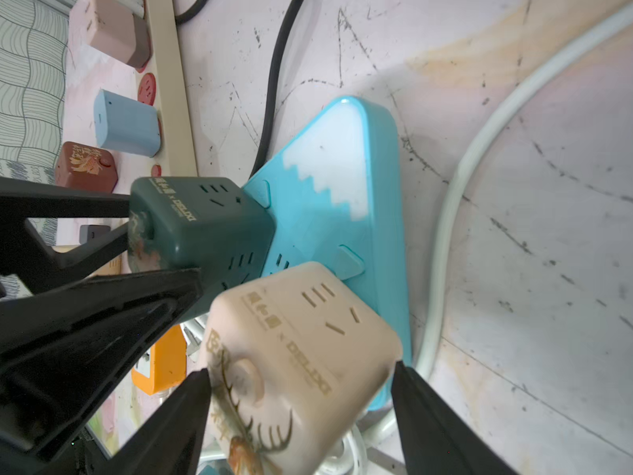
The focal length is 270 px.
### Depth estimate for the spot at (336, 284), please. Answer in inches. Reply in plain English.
Measured from the camera, the spot at (336, 284) is 4.4 in away.

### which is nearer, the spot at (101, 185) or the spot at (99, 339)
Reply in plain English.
Out of the spot at (101, 185) and the spot at (99, 339), closest to the camera is the spot at (99, 339).

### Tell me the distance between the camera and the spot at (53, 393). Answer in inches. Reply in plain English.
Seen from the camera, the spot at (53, 393) lies at a depth of 3.5 in.

